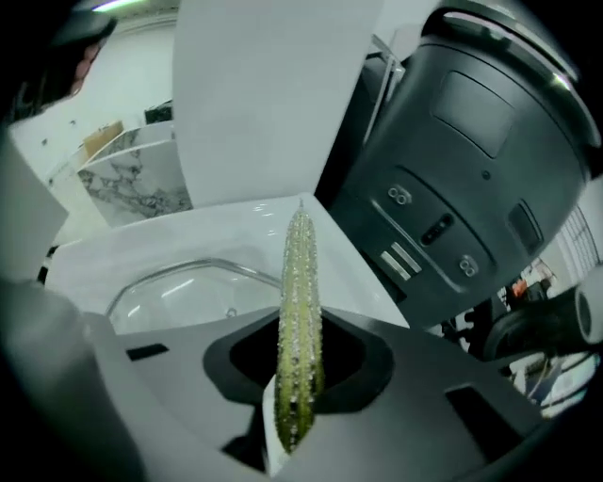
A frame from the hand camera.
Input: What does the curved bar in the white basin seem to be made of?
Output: It seems to be made of shiny metal.
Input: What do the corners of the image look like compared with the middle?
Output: The corners are dark, while the middle is brighter.
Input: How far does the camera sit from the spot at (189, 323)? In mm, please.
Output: about 118 millimeters
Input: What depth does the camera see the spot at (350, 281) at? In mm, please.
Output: about 174 millimeters
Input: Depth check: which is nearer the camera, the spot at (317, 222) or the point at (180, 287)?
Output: the point at (180, 287)
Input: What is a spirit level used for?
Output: It is used to check whether a surface is perfectly horizontal or vertical.
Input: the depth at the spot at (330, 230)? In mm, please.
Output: about 217 millimeters
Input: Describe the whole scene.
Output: A gripper holds a long, bumpy, yellowish-green object upright in front of a white basin. A large dark grey machine leans into view on the right, and a white panel stands behind the basin. Farther back there is a box with a marbled white and grey surface in a bright room.
